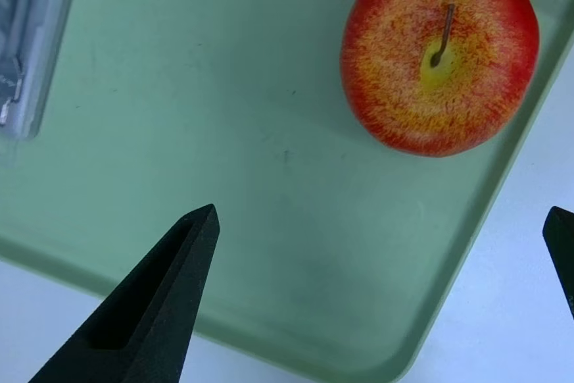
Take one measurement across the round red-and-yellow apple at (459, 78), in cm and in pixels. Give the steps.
Actual size: about 6.7 cm
Edges: (342, 78), (530, 78)
Apparent size = 530 - 342 = 188 px
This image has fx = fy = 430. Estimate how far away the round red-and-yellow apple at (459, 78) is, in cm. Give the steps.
Distance = focal length * actual size / apparent size = 430 * 6.7 / 188 = 15.3 cm
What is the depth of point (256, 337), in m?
0.254
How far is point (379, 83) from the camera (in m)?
0.152
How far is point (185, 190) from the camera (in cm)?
23.3
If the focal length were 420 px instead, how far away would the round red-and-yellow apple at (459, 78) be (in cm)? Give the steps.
Distance = focal length * actual size / apparent size = 420 * 6.7 / 188 = 15.0 cm
